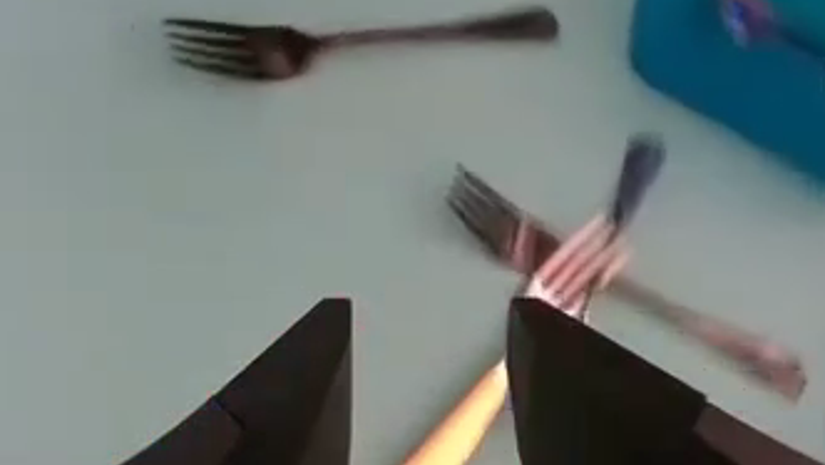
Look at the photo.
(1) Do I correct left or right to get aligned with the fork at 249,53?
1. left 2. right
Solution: 1
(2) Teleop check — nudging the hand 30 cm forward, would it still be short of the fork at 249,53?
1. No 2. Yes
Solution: 1
